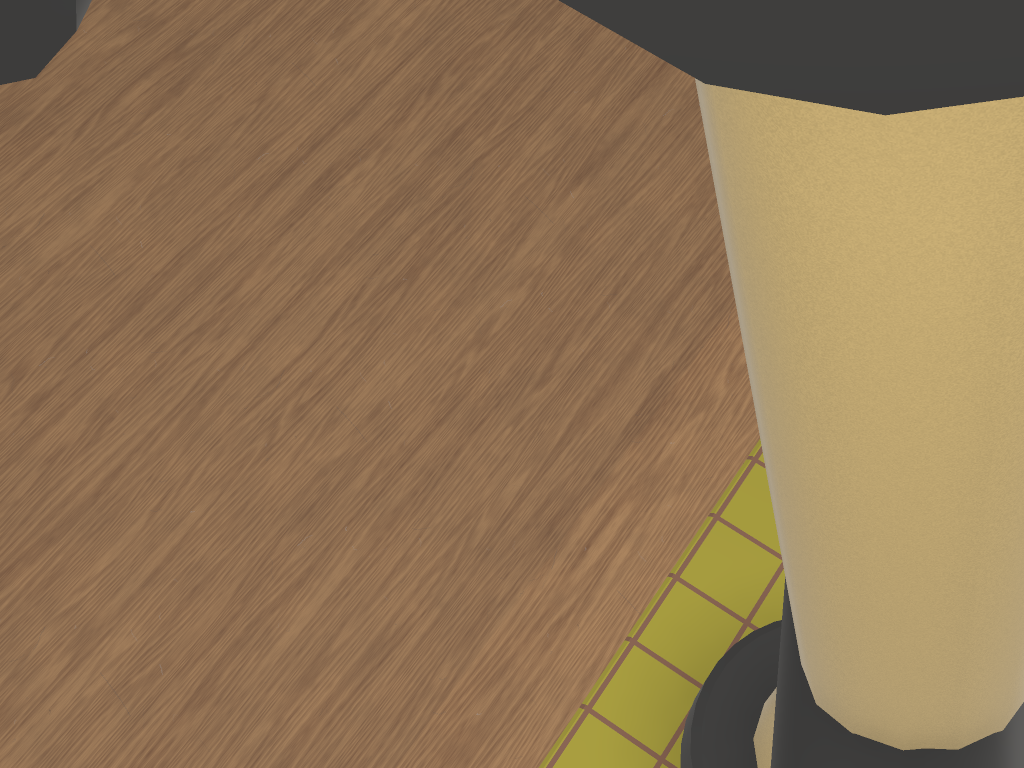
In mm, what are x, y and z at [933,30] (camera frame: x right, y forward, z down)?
(46, 140, -39)

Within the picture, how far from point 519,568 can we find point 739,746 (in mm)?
823

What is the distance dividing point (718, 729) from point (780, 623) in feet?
0.192

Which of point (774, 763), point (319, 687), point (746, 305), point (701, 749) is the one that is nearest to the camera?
point (746, 305)

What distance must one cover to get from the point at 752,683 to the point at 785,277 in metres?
0.374

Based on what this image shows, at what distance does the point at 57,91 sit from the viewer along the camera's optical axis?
1.665 metres

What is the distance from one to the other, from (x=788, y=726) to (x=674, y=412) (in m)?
1.034

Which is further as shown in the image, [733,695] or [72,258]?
[72,258]

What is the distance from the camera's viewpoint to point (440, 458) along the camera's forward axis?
1422 millimetres

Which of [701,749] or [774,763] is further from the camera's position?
[701,749]

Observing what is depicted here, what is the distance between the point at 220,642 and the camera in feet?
4.279

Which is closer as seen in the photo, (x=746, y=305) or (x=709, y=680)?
(x=746, y=305)

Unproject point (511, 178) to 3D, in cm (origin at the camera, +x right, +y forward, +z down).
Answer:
(-0.1, 162.7, -26.3)

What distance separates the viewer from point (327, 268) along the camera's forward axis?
60.78 inches

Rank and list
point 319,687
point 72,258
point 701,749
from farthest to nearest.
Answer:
point 72,258, point 319,687, point 701,749

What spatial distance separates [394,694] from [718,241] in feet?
2.270

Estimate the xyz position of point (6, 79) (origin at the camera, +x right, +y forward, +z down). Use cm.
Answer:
(-11.2, 28.1, -6.7)

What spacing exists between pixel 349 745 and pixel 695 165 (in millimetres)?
852

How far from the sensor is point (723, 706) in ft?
1.810

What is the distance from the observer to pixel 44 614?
1.310 metres

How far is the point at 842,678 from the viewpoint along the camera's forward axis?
375 mm

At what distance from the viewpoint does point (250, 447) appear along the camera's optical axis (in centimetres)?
141.8

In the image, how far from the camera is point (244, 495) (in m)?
1.388
